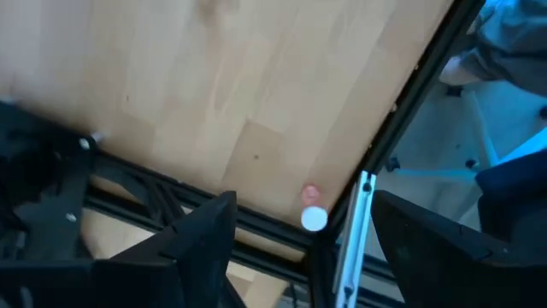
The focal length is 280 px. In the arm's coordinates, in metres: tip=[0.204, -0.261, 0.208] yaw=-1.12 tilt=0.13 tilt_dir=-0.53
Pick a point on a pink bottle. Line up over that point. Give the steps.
Pink bottle: pixel (311, 210)
Where the gripper would land: (264, 122)
Gap right in the picture: about 0.044 m
Gap up in the picture: about -0.085 m
Picture right, in the arm's axes = (cos(yaw), sin(yaw)) = (cos(-1.12), sin(-1.12)) = (0.436, -0.900)
Picture up, in the arm's axes = (-sin(yaw), cos(yaw)) = (0.900, 0.436)
Move = gap right * picture right + gap up * picture up = 0.044 * (0.436, -0.900) + (-0.085) * (0.900, 0.436) = (-0.057, -0.077) m
New position = tip + move = (0.204, -0.261) + (-0.057, -0.077) = (0.147, -0.338) m
Length of the move = sqrt((-0.057)^2 + (-0.077)^2) = 0.096 m
Lined up already (within 0.02 m)? 0.096 >= 0.02, so no
